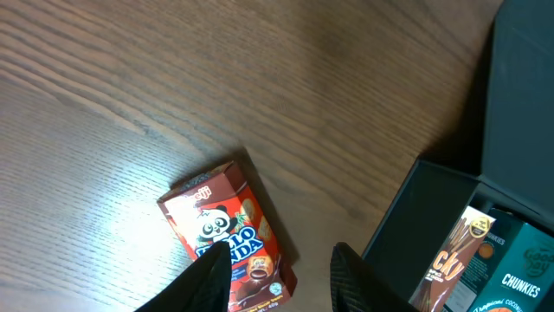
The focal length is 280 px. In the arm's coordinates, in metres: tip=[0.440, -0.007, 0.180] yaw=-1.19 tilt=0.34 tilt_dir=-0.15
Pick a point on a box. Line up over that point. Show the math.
Box: pixel (210, 208)
Spot straight below the gripper: (244, 159)
Gap right in the image ≈ -0.031 m
Gap up in the image ≈ -0.035 m
Image right, in the arm's axes = (cos(yaw), sin(yaw)) = (cos(-1.19), sin(-1.19)) = (0.372, -0.928)
Image up, in the arm's axes = (-sin(yaw), cos(yaw)) = (0.928, 0.372)
Move = gap right × image right + gap up × image up = -0.031 × (0.372, -0.928) + (-0.035) × (0.928, 0.372) = (-0.044, 0.016) m
New position = tip + move = (0.440, -0.007) + (-0.044, 0.016) = (0.396, 0.009) m
Length of the move = √((-0.044)² + 0.016²) = 0.047 m
Lined up to begin with (within 0.02 m)? 0.047 ≥ 0.02, so no
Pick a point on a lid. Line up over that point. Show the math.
Lid: pixel (518, 148)
Spot straight below the gripper: (244, 159)
Gap right in the image ≈ 0.239 m
Gap up in the image ≈ 0.019 m
Image right, in the arm's axes = (cos(yaw), sin(yaw)) = (cos(-1.19), sin(-1.19)) = (0.372, -0.928)
Image up, in the arm's axes = (-sin(yaw), cos(yaw)) = (0.928, 0.372)
Move = gap right × image right + gap up × image up = 0.239 × (0.372, -0.928) + 0.019 × (0.928, 0.372) = (0.107, -0.215) m
New position = tip + move = (0.440, -0.007) + (0.107, -0.215) = (0.547, -0.222) m
Length of the move = √(0.107² + (-0.215)²) = 0.240 m
Lined up to begin with (within 0.02 m)? 0.240 ≥ 0.02, so no
